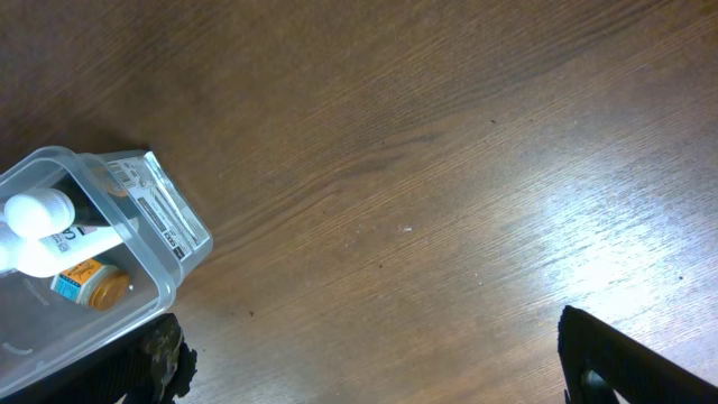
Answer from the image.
Tell me the gap between the fingertips and the white cap located at column 40, row 208. Tell me briefly. roughly 23.4 centimeters
